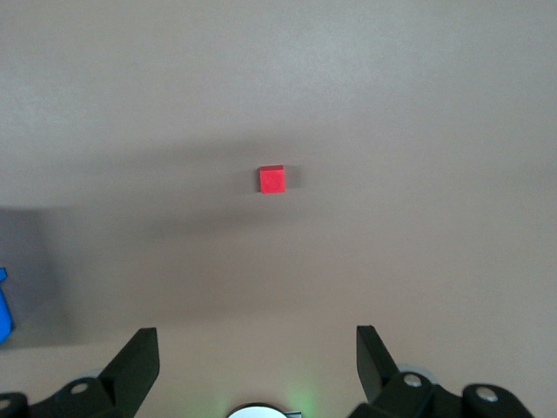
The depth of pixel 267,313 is 60.4 cm.
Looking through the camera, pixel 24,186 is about 52.3 cm away.
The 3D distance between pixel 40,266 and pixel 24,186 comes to 14.0 cm.
